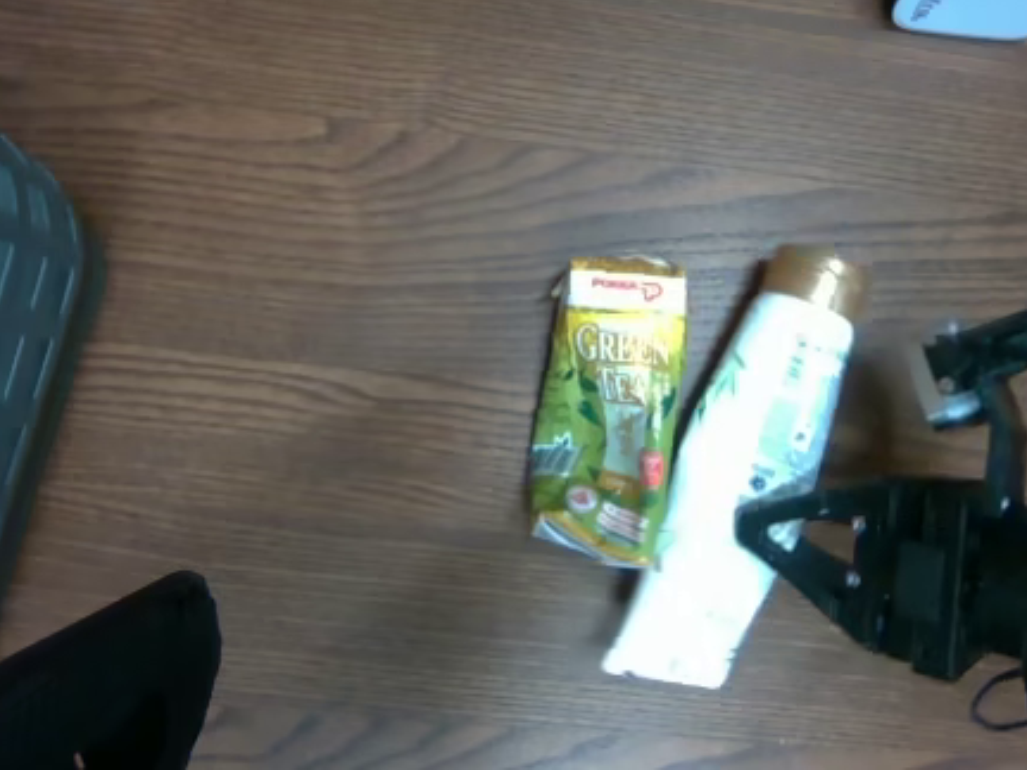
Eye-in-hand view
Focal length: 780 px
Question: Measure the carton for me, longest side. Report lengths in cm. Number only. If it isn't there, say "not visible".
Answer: 13

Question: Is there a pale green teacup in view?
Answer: no

